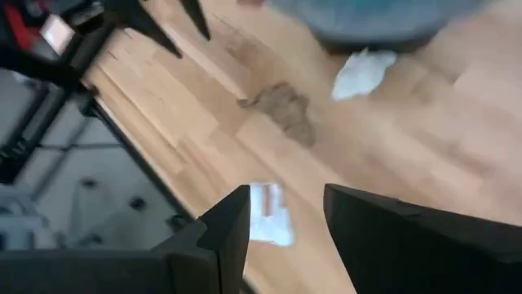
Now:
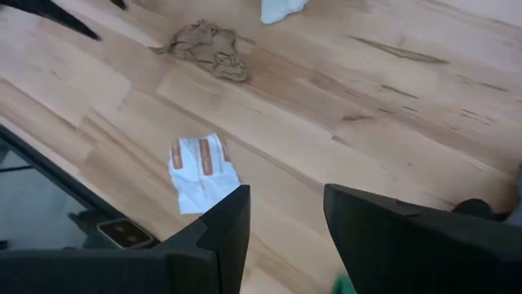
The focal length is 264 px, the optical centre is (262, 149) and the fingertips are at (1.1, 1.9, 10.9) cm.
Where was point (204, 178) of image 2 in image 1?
[262, 217]
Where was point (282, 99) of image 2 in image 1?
[337, 168]
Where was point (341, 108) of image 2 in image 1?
[383, 186]
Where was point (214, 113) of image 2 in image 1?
[279, 166]
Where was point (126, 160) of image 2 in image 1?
[207, 184]
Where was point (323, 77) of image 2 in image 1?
[374, 158]
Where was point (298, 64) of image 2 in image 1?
[356, 142]
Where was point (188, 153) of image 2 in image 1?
[254, 193]
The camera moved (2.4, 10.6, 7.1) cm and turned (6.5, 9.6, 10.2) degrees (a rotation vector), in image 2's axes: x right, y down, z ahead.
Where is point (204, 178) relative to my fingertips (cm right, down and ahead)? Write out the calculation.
Match in image 1: (262, 217)
Lens distortion: small
Without the rotation = (262, 217) rotated by (-6.5, -9.6, -10.2) degrees = (232, 254)
Disparity in y = 254 − 178 = 76 px
Pixels from centre = 254 − 149 = 105 px
Depth = (focal length × move down − pixels from centre × move ahead) / disparity = (264 × 10.6 − 105 × 7.1) / 76 = (2798.4 − 745.5) / 76 = 2052.9 / 76 = 27.0 cm
Right of the camera = (x − centre x) × depth / focal length = (204 − 262) × 27.0 / 264 = -5.9 cm
Down from the camera = (y − centre y) × depth / focal length = (178 − 149) × 27.0 / 264 = 3.0 cm
Offset = (right, down, depth) − fingertips = (-5.9, 3.0, 27.0) − (1.1, 1.9, 10.9) = (-7.0, 1.1, 16.1) cm
Between the fingers? no
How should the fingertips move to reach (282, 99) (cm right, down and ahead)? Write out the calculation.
Match in image 1: (337, 168)
Lens distortion: small
Without the rotation = (337, 168) rotated by (-6.5, -9.6, -10.2) degrees = (296, 188)
Disparity in y = 188 − 99 = 89 px
Pixels from centre = 188 − 149 = 39 px
Depth = (focal length × move down − pixels from centre × move ahead) / disparity = (264 × 10.6 − 39 × 7.1) / 89 = (2798.4 − 276.9) / 89 = 2521.5 / 89 = 28.3 cm
Right of the camera = (x − centre x) × depth / focal length = (282 − 262) × 28.3 / 264 = 2.1 cm
Down from the camera = (y − centre y) × depth / focal length = (99 − 149) × 28.3 / 264 = -5.4 cm
Offset = (right, down, depth) − fingertips = (2.1, -5.4, 28.3) − (1.1, 1.9, 10.9) = (1.0, -7.3, 17.4) cm
Between the fingers? no
